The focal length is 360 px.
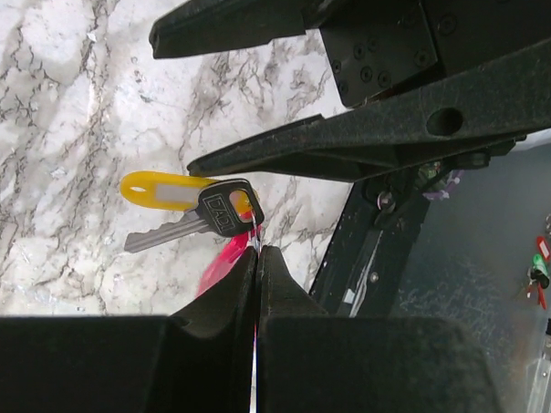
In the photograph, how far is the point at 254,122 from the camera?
1.251 feet

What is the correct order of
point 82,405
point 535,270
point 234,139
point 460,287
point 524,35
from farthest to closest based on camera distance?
point 535,270, point 460,287, point 234,139, point 524,35, point 82,405

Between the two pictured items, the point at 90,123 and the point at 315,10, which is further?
the point at 90,123

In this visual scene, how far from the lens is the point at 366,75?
5.84 inches

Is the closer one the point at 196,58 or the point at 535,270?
the point at 196,58

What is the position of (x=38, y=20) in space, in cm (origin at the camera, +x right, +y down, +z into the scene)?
(-19.4, -15.2, 29.2)

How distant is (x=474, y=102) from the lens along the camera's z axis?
9.5 centimetres

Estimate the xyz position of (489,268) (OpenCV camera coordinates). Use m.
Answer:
(0.343, 0.099, 0.565)

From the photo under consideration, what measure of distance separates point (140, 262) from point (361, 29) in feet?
0.879

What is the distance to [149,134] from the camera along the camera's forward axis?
0.330 m

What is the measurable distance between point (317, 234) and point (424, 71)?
0.978 ft

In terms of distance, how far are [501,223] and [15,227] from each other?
0.649m

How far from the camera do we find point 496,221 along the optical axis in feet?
1.885

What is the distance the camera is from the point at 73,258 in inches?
11.73

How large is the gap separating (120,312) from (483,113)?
314mm

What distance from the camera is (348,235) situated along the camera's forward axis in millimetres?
434

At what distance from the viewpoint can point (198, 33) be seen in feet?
0.384

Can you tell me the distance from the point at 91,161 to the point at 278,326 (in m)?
0.321

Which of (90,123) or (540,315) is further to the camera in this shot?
(540,315)

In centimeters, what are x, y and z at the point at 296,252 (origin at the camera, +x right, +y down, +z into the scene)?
(2.3, 5.2, 40.0)

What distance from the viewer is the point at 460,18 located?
112 mm

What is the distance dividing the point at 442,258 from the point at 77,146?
1.567 feet

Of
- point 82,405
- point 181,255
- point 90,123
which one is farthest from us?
point 181,255
